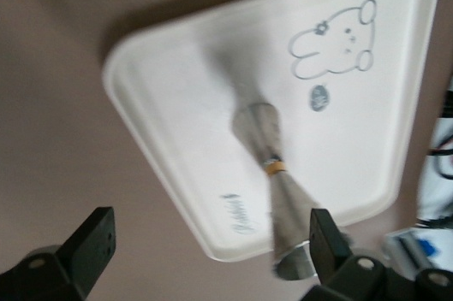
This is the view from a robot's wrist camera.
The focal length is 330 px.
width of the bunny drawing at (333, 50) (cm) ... 6.5
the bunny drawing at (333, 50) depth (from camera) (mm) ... 238
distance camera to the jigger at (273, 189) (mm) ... 211
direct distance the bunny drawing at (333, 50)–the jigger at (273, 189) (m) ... 0.107
